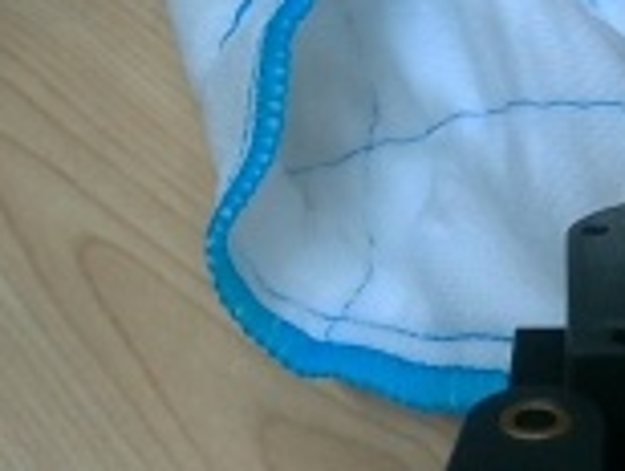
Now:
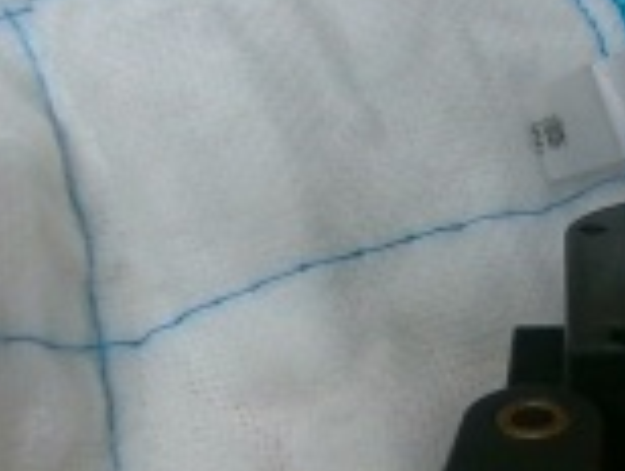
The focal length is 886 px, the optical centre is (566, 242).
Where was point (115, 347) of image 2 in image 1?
out of view
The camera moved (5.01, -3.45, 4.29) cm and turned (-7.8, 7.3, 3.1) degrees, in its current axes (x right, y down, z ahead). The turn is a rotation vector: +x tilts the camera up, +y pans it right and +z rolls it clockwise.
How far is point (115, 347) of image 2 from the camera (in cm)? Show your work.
Same point in image 1: out of view, so can't triangulate
Estimated depth ≈ 9.7 cm
